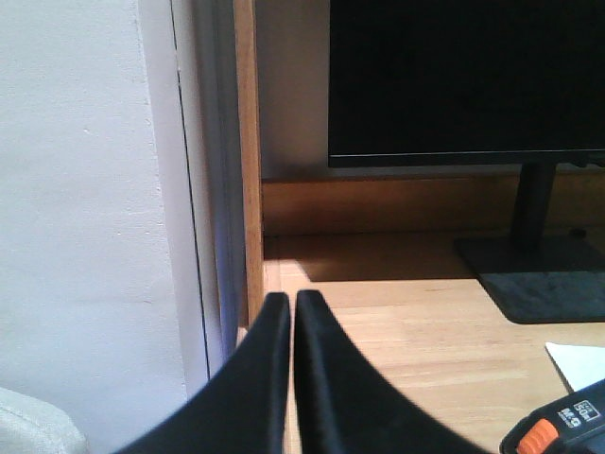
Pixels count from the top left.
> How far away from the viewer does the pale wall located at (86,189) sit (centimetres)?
about 38.6 cm
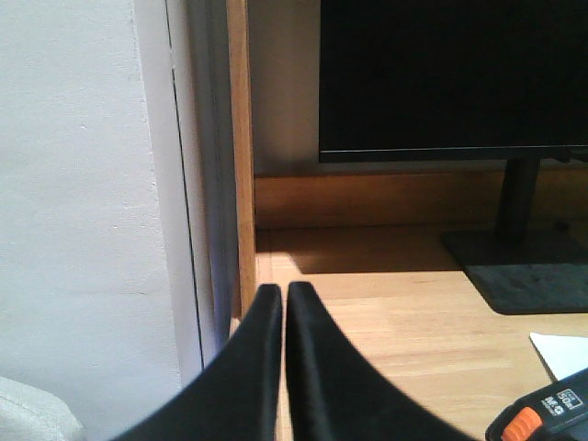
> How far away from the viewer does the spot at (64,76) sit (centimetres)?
about 35.0 cm
